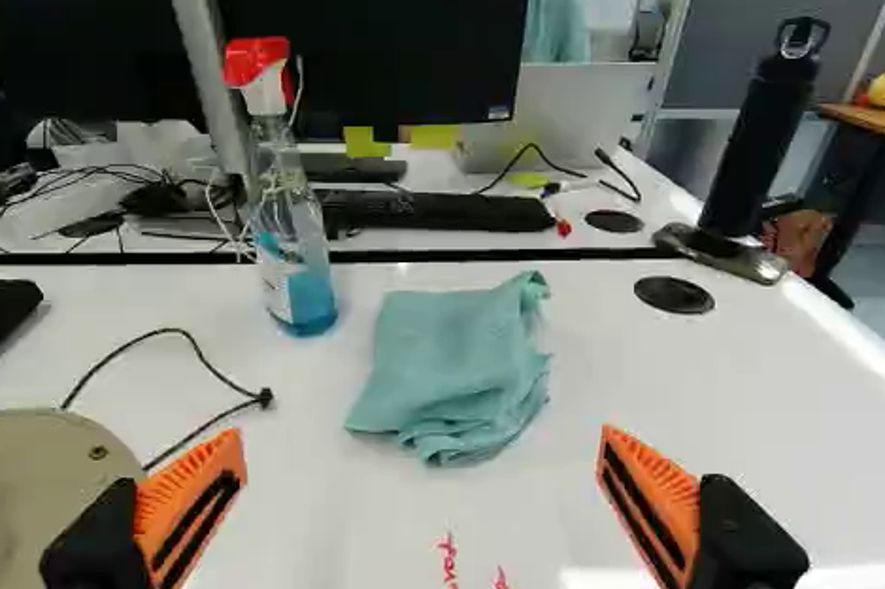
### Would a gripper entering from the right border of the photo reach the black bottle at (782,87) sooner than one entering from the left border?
yes

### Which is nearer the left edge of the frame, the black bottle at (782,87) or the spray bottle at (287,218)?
the spray bottle

